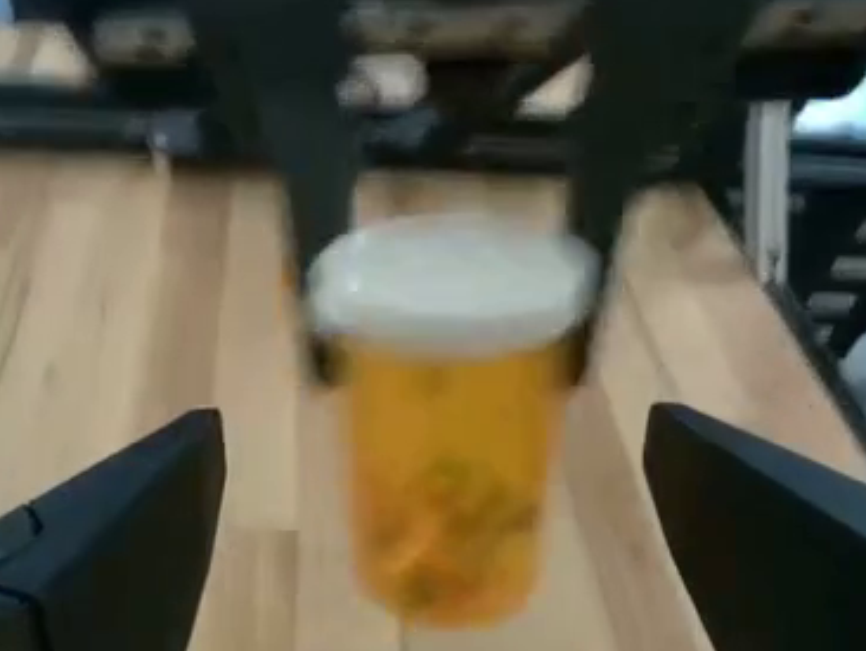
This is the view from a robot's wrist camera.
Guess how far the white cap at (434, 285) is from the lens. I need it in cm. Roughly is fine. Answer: 11 centimeters
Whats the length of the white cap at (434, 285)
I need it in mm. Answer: 42 millimeters
